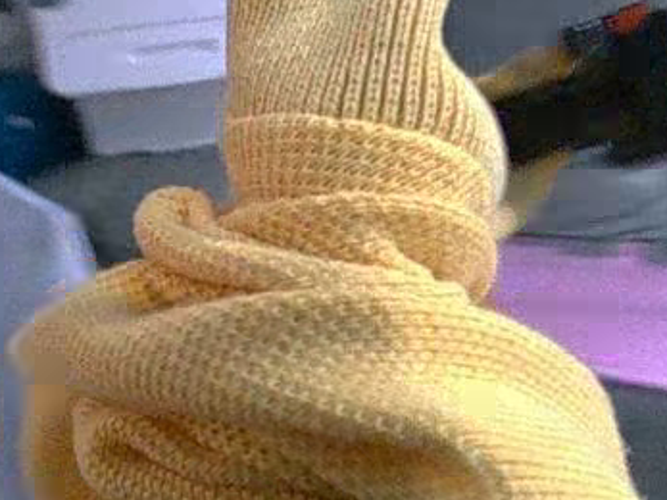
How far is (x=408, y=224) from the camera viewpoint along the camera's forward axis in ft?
0.246

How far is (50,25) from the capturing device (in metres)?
1.045

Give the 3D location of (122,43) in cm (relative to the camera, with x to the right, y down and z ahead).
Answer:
(-29.2, -28.3, 106.7)

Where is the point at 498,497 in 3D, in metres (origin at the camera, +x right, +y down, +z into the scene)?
(0.012, 0.019, 0.058)

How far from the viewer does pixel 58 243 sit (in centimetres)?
57.1

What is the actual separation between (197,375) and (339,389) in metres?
0.012

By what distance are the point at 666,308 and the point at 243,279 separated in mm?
991

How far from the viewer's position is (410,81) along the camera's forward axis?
0.086 m

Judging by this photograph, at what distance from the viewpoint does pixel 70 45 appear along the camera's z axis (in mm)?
1050

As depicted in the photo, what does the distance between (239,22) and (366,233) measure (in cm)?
4.7

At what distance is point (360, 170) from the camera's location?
0.078 meters

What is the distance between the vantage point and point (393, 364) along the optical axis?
0.198 ft

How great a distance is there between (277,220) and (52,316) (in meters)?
0.028

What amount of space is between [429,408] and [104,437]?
0.095 feet

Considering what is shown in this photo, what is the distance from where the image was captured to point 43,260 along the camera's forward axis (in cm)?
56.8

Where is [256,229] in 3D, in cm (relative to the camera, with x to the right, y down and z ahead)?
(-0.7, -0.2, 7.3)

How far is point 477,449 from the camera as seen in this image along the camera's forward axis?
0.058 m
